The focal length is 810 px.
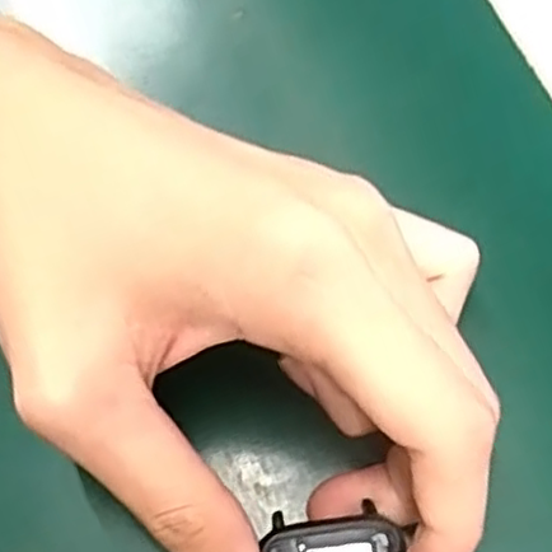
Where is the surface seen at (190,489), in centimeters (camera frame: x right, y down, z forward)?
(-1.9, 4.7, 17.6)

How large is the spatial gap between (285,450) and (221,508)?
0.06 m

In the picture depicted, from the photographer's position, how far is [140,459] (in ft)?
0.57

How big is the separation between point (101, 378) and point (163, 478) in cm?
2.6

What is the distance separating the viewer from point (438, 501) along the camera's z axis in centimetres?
16.4

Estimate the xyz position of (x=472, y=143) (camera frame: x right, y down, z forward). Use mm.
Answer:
(62, -40, 264)

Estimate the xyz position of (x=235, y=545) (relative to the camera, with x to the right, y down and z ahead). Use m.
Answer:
(-0.009, 0.061, 0.177)

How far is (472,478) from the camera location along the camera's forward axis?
0.16m

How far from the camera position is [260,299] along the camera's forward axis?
163 millimetres

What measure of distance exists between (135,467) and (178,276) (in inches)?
1.67

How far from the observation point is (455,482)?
16.3cm

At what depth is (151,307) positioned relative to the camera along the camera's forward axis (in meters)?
0.17

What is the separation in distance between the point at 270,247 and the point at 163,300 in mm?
27

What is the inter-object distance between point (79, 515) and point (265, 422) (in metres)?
0.06

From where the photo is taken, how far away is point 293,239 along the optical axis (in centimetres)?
16.3

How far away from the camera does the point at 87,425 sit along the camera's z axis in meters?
0.17

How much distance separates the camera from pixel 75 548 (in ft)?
0.67

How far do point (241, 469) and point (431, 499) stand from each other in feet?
0.29
